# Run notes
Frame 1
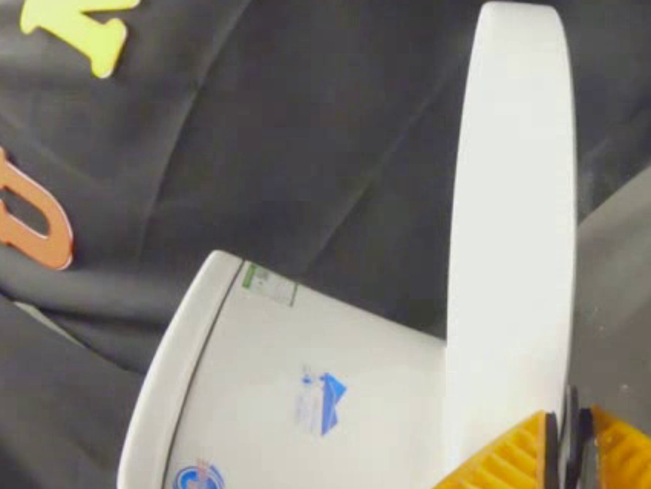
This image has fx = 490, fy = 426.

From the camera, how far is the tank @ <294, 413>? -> 491 millimeters
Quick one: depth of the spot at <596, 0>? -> 720 millimeters
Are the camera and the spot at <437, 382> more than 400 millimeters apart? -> yes
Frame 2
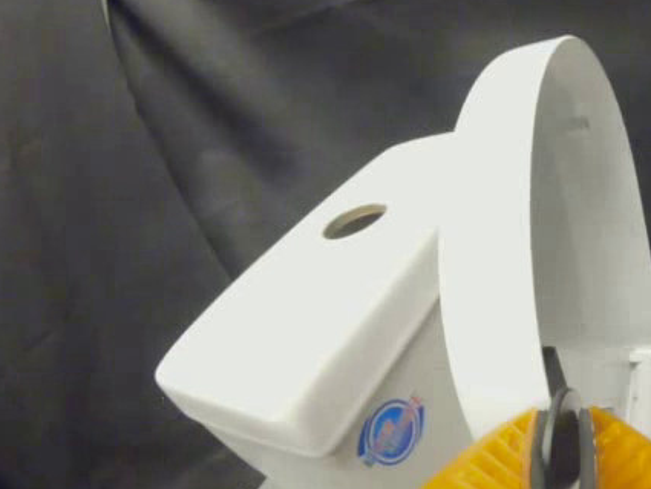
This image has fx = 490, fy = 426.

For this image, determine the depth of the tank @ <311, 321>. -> 248 millimeters
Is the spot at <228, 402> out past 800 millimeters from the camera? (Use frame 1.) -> no
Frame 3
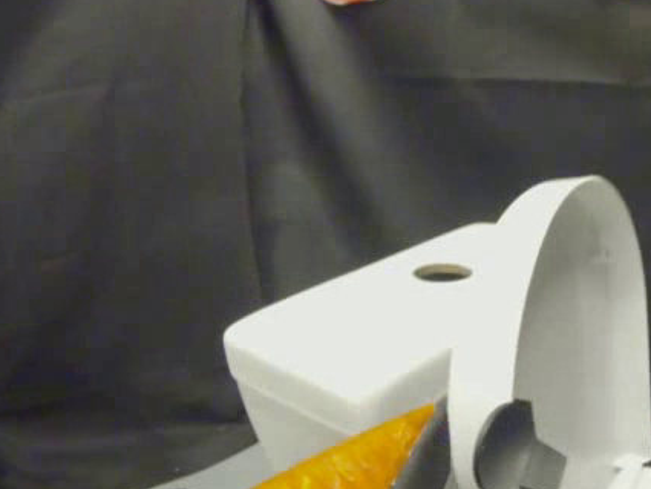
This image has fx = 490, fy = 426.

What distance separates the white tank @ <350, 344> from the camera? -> 275 millimeters
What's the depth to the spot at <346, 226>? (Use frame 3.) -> 1210 millimeters
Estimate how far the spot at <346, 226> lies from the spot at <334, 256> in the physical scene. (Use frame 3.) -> 104 millimeters
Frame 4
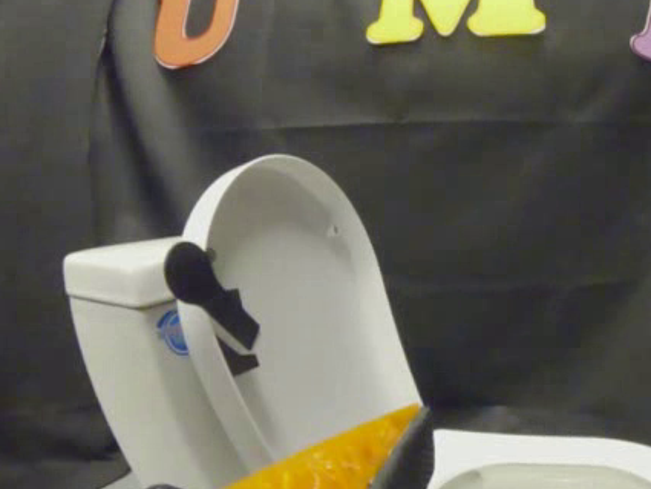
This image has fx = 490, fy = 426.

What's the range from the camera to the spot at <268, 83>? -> 1154 millimeters
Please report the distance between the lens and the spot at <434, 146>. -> 1041 millimeters
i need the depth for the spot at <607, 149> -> 894 millimeters
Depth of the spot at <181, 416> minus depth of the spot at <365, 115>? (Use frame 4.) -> -668 millimeters
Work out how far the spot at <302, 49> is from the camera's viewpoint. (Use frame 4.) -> 1105 millimeters
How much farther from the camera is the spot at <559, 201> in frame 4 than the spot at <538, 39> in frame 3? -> 179 millimeters
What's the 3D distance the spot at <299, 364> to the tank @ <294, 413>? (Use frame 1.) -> 70 millimeters
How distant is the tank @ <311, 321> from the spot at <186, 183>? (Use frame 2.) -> 1061 millimeters
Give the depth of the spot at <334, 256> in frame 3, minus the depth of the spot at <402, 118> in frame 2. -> 340 millimeters
